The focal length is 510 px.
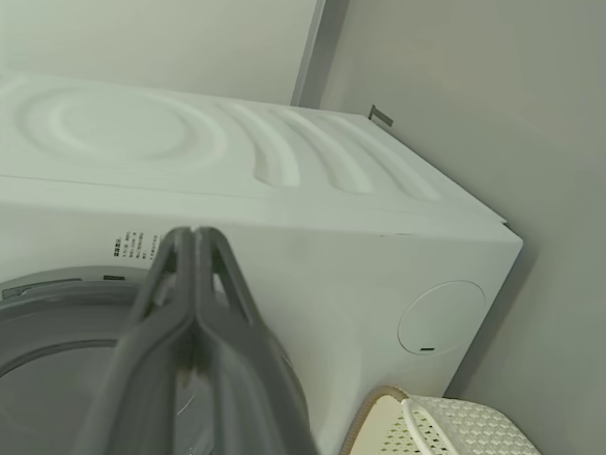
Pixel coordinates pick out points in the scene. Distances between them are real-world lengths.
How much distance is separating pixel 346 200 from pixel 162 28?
2.076 feet

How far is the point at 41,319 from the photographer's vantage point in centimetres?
44.2

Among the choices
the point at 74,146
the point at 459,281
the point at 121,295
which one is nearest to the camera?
the point at 121,295

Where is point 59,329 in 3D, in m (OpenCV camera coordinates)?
(-0.234, 0.099, 0.459)

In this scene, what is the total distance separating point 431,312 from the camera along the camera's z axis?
63.0cm

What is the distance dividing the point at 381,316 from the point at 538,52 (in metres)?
0.366

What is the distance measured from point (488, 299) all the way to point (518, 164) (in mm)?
169

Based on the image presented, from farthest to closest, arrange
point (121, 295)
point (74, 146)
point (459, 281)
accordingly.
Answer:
point (459, 281), point (74, 146), point (121, 295)

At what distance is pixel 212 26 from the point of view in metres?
1.029

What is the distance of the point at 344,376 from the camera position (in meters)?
0.634

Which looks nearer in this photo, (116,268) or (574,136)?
(116,268)

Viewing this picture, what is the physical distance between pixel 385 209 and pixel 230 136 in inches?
9.53

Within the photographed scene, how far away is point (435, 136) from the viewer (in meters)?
0.834

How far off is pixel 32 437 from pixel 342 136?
0.634m

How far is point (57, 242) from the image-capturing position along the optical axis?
43.7cm

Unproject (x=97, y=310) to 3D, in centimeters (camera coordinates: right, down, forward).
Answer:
(-19.1, 7.8, 45.4)

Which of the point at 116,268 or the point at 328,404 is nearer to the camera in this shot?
the point at 116,268

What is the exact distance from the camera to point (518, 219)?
2.234ft

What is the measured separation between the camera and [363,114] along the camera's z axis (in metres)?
1.033

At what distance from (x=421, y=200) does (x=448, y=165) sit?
158 mm

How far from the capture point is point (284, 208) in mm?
536

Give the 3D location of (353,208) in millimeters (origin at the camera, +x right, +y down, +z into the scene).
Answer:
(52, -22, 586)
